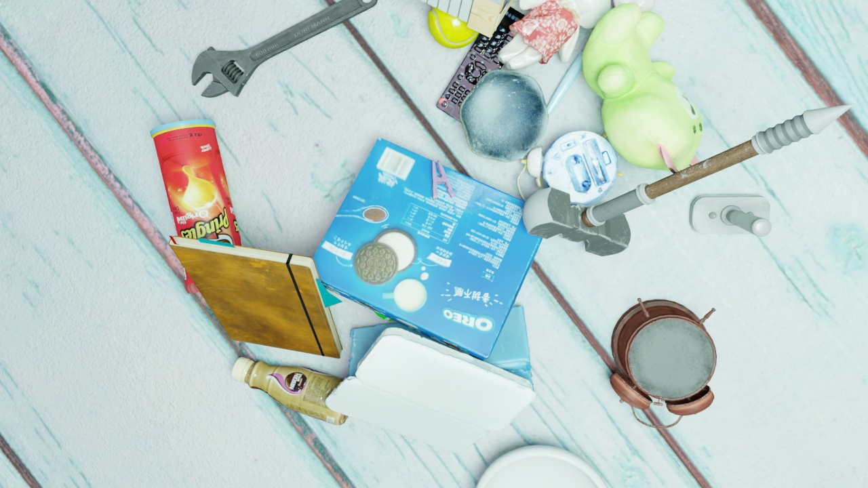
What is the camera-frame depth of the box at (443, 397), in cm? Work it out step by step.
Opposite edges: (326, 405), (534, 392)
Real size across the view ≈ 25.2 cm
Size in the image = √((534 − 326)² + (405 − 392)²) = 208 px
Focal length ≈ 620 px
Distance = focal length × real size / size in the image = 620 × 25.2 / 208 = 75.1 cm
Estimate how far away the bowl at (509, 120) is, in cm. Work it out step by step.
Opposite edges: (503, 69), (503, 161)
Real size across the view ≈ 11.3 cm
Size in the image = 161 − 69 = 92 px
Distance = focal length × real size / size in the image = 620 × 11.3 / 92 = 76.2 cm
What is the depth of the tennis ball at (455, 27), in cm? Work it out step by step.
Opposite edges: (428, 13), (476, 37)
Real size across the view ≈ 6.6 cm
Size in the image = √((476 − 428)² + (37 − 13)²) = 54 px
Distance = focal length × real size / size in the image = 620 × 6.6 / 54 = 75.8 cm
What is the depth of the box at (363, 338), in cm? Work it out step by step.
Opposite edges: (350, 338), (529, 345)
Real size across the view ≈ 23.6 cm
Size in the image = √((529 − 350)² + (345 − 338)²) = 179 px
Distance = focal length × real size / size in the image = 620 × 23.6 / 179 = 81.7 cm
